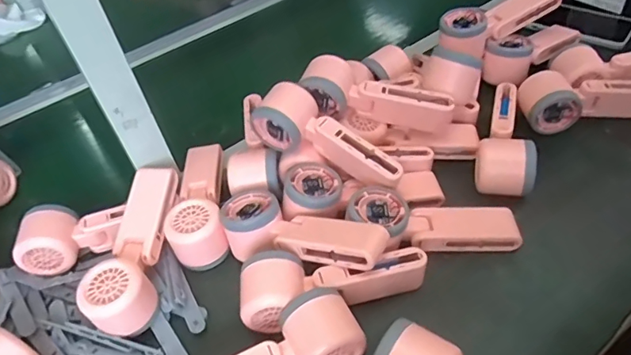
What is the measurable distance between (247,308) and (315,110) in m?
0.216

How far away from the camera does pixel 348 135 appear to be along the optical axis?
0.507 m

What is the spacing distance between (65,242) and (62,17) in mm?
225

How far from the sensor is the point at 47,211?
1.697 ft

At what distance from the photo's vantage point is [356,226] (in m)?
0.445

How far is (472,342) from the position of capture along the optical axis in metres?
0.425

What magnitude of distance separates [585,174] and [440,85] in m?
0.184

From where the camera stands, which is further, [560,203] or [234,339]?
[560,203]

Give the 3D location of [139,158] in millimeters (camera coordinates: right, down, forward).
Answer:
(-185, -20, 522)

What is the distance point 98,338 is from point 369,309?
0.247 metres

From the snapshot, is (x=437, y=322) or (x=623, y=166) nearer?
(x=437, y=322)

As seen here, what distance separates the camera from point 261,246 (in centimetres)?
48.0

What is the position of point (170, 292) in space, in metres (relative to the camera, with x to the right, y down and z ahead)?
(-0.139, 0.110, 0.476)

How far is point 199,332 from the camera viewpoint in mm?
454

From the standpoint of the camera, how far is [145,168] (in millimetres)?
522

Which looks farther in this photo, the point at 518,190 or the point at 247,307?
the point at 518,190

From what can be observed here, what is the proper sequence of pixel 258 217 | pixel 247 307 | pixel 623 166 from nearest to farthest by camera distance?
1. pixel 247 307
2. pixel 258 217
3. pixel 623 166

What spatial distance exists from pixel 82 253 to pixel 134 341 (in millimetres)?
137

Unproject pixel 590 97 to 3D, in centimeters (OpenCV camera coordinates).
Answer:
(31.5, -9.2, 57.0)

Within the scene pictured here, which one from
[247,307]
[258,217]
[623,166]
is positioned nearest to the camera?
[247,307]

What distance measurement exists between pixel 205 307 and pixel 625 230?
0.424 m

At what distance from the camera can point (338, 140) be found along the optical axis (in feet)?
1.646

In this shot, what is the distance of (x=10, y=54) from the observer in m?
0.983
